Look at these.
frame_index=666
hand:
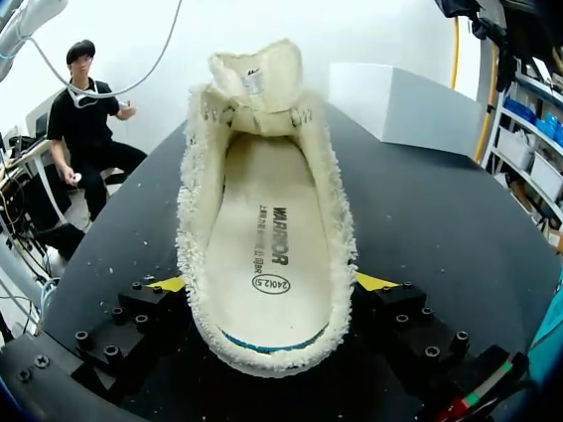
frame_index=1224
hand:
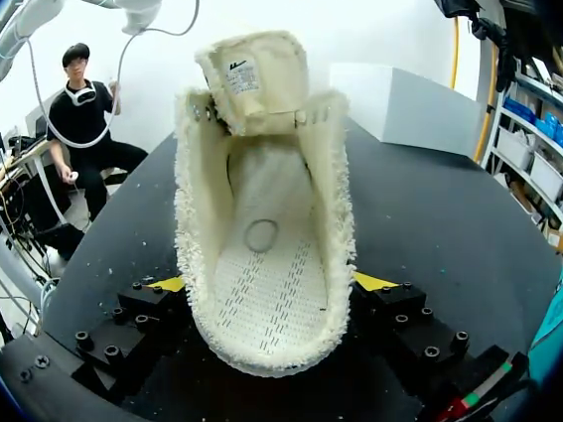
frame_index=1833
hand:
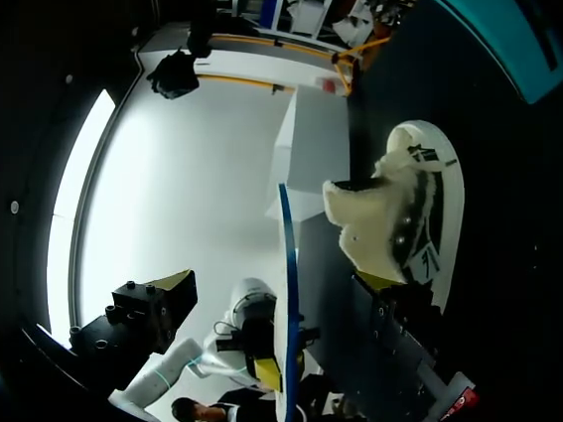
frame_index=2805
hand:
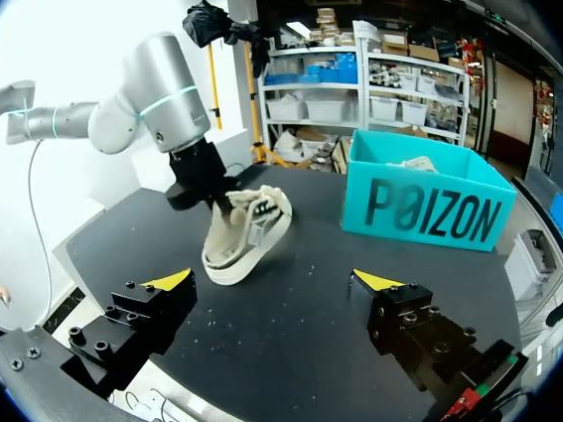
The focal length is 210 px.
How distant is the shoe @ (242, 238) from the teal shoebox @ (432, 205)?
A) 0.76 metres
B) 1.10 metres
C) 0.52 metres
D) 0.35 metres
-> D
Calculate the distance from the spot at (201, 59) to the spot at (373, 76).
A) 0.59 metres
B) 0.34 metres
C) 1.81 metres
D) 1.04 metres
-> C
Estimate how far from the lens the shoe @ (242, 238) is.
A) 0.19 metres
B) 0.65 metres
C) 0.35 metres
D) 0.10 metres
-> C
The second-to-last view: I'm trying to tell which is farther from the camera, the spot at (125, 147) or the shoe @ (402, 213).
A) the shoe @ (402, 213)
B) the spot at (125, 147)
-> B
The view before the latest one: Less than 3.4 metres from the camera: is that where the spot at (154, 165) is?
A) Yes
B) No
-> A
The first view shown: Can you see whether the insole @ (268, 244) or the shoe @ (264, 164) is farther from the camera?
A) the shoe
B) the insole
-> A
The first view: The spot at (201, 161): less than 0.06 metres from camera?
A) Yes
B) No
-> B
